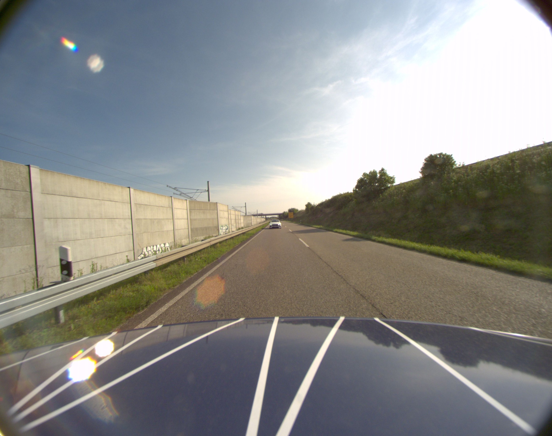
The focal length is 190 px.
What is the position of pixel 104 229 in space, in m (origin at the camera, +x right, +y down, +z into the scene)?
(-9.35, 0.52, 10.47)

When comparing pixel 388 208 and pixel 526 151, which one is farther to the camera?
pixel 388 208

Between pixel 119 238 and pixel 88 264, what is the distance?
2.25 metres

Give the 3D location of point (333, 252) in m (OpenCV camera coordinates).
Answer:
(2.61, 1.48, 8.93)

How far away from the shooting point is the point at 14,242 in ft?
22.6

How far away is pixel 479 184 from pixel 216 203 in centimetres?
2395

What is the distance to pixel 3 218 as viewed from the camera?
262 inches

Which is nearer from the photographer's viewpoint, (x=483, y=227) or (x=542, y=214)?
(x=542, y=214)

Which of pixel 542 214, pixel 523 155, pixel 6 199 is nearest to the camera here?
pixel 6 199

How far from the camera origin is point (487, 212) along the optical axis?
9853 mm

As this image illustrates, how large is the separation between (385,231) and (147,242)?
59.3 ft

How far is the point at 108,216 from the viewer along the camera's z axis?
1077 centimetres

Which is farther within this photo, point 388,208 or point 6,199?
point 388,208

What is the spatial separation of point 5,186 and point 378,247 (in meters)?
15.1

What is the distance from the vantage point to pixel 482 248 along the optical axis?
26.5 feet

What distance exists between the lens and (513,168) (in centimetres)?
1107

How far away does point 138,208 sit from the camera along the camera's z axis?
43.4ft

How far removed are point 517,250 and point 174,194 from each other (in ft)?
109

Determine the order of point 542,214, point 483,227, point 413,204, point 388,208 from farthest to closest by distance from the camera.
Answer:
point 388,208 → point 413,204 → point 483,227 → point 542,214

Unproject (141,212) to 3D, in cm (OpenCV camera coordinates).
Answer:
(-941, -51, 1341)

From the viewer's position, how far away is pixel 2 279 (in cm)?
653

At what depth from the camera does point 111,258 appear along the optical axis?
1084 centimetres

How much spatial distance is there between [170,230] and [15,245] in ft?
32.7
